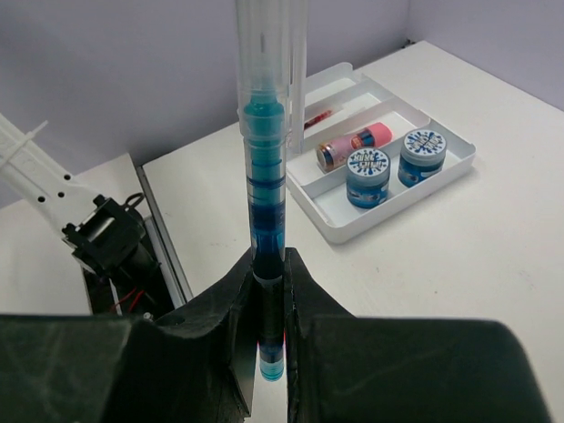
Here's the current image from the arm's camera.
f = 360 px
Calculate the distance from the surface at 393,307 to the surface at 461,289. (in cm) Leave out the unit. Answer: 8.9
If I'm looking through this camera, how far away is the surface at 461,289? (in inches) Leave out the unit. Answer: 17.6
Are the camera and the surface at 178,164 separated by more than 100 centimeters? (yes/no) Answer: No
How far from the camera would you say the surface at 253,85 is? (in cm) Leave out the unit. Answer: 7.0
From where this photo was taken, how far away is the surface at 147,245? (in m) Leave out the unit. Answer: 0.571
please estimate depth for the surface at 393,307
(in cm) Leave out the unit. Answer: 44.9
